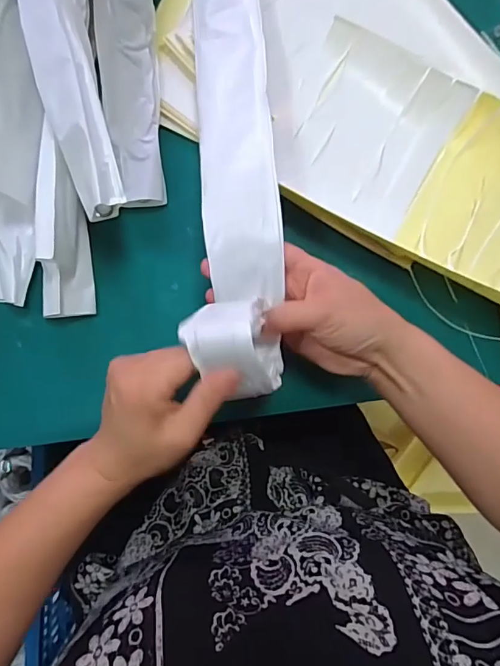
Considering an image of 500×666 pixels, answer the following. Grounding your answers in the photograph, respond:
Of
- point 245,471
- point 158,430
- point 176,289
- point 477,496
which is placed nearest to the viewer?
point 158,430

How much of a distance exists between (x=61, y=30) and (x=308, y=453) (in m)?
0.499

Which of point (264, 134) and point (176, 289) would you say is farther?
point (176, 289)

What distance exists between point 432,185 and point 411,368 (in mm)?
180

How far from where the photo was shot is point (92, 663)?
8.64 inches

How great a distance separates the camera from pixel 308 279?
341mm

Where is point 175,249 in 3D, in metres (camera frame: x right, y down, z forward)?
(-0.065, -0.070, 0.398)

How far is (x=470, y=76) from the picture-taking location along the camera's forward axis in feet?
1.348

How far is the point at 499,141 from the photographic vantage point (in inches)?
16.25

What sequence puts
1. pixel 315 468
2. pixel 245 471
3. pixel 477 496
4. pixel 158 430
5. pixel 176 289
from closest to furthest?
pixel 158 430 → pixel 477 496 → pixel 176 289 → pixel 245 471 → pixel 315 468

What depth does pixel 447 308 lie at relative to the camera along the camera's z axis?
1.387 ft

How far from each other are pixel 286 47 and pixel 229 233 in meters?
0.203

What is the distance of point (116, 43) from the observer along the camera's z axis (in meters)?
0.392

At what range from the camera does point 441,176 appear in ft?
1.364

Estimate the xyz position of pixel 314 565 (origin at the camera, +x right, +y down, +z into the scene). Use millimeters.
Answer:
(34, 127, 247)

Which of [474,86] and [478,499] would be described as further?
[474,86]

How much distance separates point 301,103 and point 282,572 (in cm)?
36.8

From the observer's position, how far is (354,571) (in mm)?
245

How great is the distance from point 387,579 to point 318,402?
0.167m

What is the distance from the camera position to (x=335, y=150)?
1.358ft

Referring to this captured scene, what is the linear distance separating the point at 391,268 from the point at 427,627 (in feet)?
0.906

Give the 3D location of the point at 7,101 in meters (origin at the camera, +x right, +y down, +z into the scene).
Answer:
(-0.178, -0.168, 0.340)
